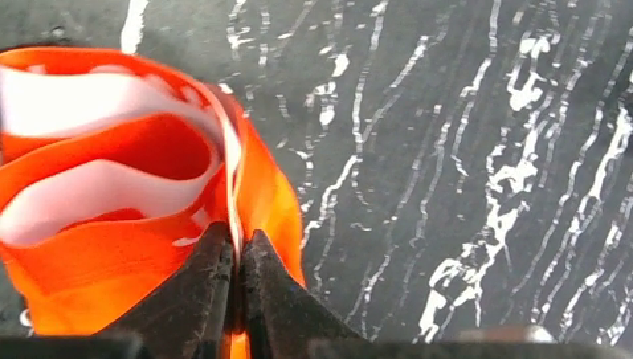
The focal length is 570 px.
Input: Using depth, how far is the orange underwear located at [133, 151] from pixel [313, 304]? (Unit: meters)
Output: Around 0.091 m.
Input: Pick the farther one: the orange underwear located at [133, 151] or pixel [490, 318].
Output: Pixel [490, 318].
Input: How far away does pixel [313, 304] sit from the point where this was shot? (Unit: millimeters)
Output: Around 95 mm.
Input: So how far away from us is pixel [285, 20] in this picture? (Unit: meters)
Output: Around 0.214 m.
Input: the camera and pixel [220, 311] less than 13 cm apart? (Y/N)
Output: Y.
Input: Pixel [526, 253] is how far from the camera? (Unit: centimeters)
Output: Around 40.2 cm.
